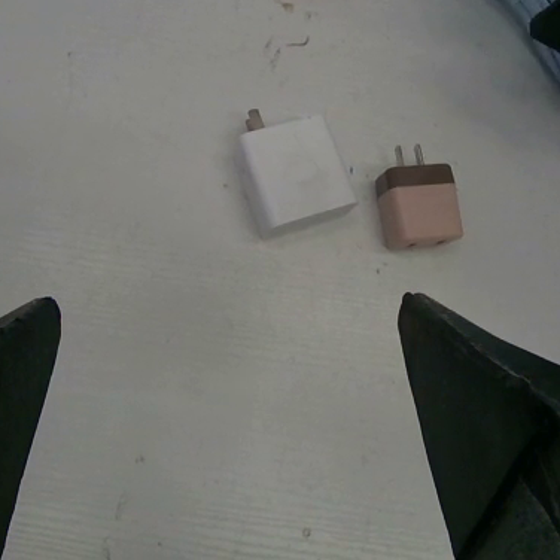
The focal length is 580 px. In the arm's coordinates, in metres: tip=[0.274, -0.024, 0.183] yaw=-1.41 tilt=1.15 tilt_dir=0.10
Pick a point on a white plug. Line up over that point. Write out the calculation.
White plug: at (294, 175)
Spot straight below the gripper: (201, 347)
Offset right in the image ≈ 0.046 m
Offset up in the image ≈ 0.090 m
Image right, in the arm's axes = (cos(yaw), sin(yaw)) = (cos(-1.41), sin(-1.41)) = (0.160, -0.987)
Image up, in the arm's axes = (-sin(yaw), cos(yaw)) = (0.987, 0.160)
Move = offset right · image right + offset up · image up = 0.046 · (0.160, -0.987) + 0.090 · (0.987, 0.160) = (0.096, -0.031) m
Goal = tip + move = (0.274, -0.024) + (0.096, -0.031) = (0.370, -0.055) m
Distance to move = √(0.096² + (-0.031)²) = 0.101 m
Lined up to begin with (within 0.02 m)? 0.101 ≥ 0.02, so no
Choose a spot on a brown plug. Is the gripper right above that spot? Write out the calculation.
Brown plug: at (417, 207)
Spot straight below the gripper: (201, 347)
Offset right in the image ≈ 0.117 m
Offset up in the image ≈ 0.076 m
Image right, in the arm's axes = (cos(yaw), sin(yaw)) = (cos(-1.41), sin(-1.41)) = (0.160, -0.987)
Image up, in the arm's axes = (-sin(yaw), cos(yaw)) = (0.987, 0.160)
Move = offset right · image right + offset up · image up = 0.117 · (0.160, -0.987) + 0.076 · (0.987, 0.160) = (0.094, -0.103) m
Goal = tip + move = (0.274, -0.024) + (0.094, -0.103) = (0.368, -0.127) m
Distance to move = √(0.094² + (-0.103)²) = 0.139 m
Lined up (within 0.02 m)? 0.139 ≥ 0.02, so no
